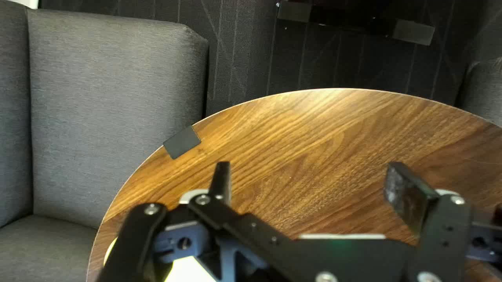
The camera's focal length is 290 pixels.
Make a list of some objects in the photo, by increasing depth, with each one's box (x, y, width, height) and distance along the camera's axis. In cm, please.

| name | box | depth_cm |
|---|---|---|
| black square | [163, 126, 38, 33] | 39.1 |
| gray armchair | [0, 0, 208, 282] | 112.7 |

